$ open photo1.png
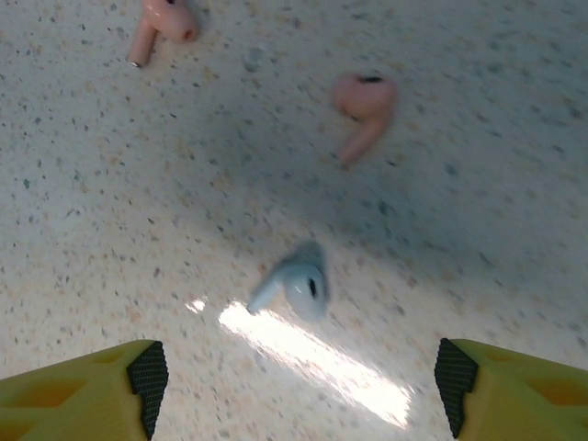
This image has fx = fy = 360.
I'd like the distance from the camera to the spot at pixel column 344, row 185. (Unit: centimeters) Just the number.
13.2
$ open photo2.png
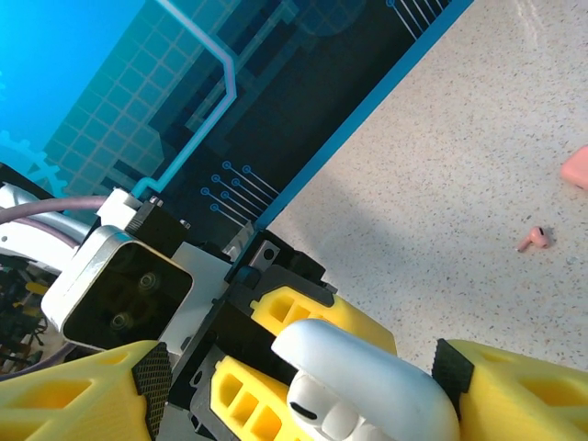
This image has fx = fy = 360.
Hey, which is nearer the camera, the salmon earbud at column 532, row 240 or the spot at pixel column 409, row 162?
salmon earbud at column 532, row 240
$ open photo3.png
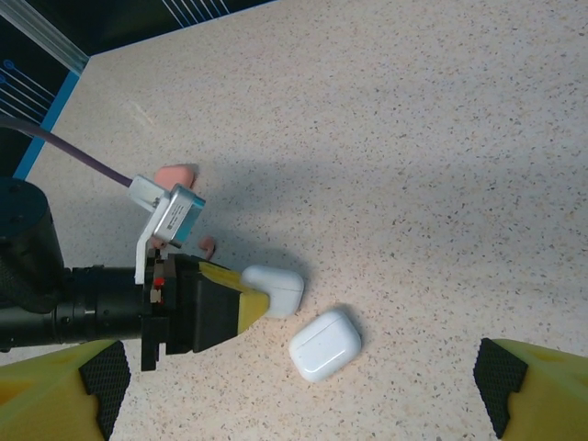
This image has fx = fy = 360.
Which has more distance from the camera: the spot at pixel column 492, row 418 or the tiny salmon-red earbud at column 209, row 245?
tiny salmon-red earbud at column 209, row 245
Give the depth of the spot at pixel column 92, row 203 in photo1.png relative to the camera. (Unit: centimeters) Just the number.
15.4
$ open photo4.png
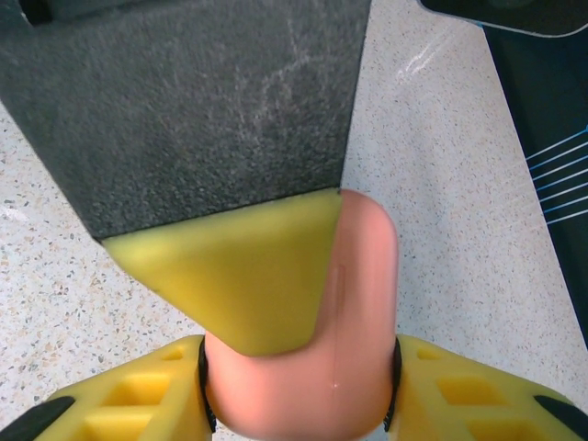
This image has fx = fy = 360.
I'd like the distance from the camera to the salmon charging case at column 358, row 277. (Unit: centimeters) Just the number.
7.6
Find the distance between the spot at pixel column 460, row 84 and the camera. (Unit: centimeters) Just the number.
55.0
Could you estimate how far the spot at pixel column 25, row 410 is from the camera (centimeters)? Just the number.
22.0
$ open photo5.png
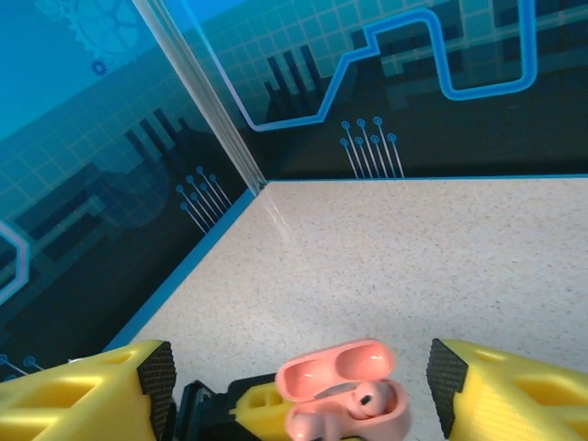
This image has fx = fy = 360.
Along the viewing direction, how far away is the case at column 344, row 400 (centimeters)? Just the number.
17.2
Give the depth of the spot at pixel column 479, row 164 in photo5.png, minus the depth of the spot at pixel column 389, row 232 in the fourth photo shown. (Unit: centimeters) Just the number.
56.9
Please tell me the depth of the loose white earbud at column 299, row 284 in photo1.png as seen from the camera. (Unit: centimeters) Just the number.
12.6
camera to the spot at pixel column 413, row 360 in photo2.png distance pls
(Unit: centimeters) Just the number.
38.7
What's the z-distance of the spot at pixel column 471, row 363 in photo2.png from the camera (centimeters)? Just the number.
7.4
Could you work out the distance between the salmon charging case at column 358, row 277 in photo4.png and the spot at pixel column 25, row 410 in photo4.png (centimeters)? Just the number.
25.3
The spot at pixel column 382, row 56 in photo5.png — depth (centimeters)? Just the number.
60.4
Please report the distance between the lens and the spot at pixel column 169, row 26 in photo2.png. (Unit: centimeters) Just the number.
60.2
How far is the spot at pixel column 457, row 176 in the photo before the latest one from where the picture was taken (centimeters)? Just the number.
47.1
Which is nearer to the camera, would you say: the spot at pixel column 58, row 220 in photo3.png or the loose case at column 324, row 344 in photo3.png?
loose case at column 324, row 344 in photo3.png
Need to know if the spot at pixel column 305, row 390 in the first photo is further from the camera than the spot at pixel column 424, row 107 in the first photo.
yes
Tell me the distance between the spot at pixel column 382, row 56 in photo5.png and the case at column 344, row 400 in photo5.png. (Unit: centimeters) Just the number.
58.1
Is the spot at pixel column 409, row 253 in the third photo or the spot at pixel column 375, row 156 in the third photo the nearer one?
spot at pixel column 409, row 253 in the third photo
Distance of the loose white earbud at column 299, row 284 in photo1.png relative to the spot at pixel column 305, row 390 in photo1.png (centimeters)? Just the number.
5.1
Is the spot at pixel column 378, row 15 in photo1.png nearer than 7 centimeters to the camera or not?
no
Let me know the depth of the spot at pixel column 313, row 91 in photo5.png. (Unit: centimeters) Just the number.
72.9
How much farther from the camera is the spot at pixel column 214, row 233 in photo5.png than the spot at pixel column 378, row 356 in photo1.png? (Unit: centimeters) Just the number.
77.0
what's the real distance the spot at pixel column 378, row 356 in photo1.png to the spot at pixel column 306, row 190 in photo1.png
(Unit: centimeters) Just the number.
6.9
